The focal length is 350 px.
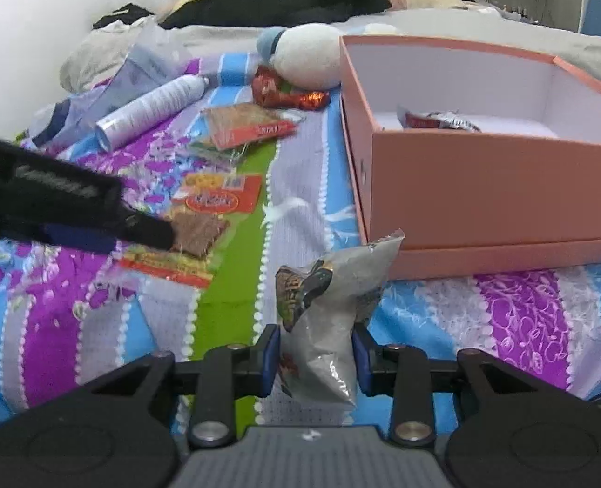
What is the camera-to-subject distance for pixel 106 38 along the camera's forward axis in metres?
0.78

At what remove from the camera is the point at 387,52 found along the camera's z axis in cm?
40.2

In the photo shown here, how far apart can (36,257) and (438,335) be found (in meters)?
0.41

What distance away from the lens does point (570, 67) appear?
13.00 inches

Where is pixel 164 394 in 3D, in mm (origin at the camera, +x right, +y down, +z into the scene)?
(-33, 37, 74)

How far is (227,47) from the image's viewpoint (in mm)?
648

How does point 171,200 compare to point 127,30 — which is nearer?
point 171,200

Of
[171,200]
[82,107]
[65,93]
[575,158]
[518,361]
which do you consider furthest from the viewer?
[65,93]

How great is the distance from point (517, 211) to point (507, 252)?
0.04 meters

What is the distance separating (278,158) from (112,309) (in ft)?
0.80

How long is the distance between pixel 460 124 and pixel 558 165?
0.559ft

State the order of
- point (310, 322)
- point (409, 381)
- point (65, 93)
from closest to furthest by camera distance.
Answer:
point (409, 381)
point (310, 322)
point (65, 93)

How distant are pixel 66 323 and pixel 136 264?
8.4cm

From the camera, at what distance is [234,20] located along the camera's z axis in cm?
71.5

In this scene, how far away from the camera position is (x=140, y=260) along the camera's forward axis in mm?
283

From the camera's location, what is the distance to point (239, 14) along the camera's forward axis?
0.71 meters

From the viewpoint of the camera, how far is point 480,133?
0.546 ft

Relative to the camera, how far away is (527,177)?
7.11 inches

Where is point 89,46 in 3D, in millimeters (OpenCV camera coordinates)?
(-665, -619, 802)

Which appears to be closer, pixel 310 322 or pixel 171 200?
pixel 310 322

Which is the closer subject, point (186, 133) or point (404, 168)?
point (404, 168)

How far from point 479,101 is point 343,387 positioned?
484 mm

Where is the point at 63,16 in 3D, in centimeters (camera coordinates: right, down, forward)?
(-121.5, -115.3, 115.2)
